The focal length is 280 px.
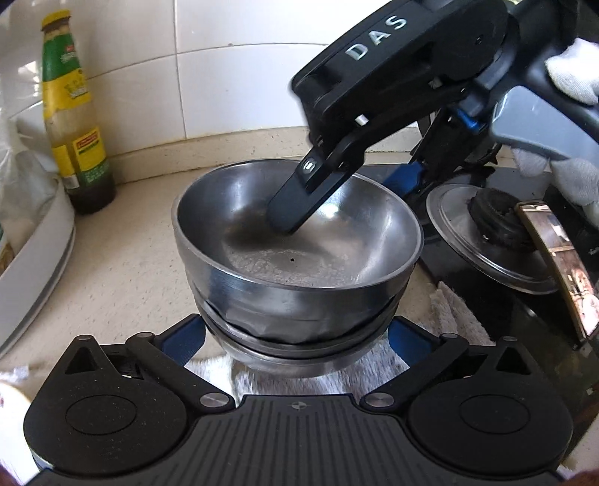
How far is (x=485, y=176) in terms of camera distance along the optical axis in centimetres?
38.1

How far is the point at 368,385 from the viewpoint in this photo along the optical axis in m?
0.150

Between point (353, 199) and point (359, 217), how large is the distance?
1.1 cm

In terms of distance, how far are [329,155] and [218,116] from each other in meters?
0.296

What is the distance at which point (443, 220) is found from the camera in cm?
27.1

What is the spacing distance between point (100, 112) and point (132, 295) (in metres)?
0.268

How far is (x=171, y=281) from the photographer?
0.211 meters

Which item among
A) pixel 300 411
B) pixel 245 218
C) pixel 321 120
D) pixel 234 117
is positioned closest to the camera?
pixel 300 411

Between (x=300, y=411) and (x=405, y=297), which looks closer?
(x=300, y=411)

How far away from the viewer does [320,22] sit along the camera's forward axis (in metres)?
0.276

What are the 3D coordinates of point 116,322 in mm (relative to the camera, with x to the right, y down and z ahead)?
(-140, 54, 178)

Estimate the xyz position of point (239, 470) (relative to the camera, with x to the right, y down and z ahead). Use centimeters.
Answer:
(-1.1, 3.9, 3.8)

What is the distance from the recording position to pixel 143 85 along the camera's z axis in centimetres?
27.1

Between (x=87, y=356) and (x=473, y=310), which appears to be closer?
(x=87, y=356)

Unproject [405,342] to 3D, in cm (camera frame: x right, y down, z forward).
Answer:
(4.5, 3.8, 11.0)

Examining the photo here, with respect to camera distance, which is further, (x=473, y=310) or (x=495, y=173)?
(x=495, y=173)

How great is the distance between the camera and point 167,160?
339 mm

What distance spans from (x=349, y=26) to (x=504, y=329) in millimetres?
398

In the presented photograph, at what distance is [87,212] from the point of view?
27.9cm

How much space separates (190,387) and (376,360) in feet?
0.427

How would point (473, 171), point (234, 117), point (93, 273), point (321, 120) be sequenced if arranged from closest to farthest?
1. point (321, 120)
2. point (93, 273)
3. point (234, 117)
4. point (473, 171)

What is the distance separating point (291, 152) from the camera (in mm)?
385

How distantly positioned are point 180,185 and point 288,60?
0.218 meters
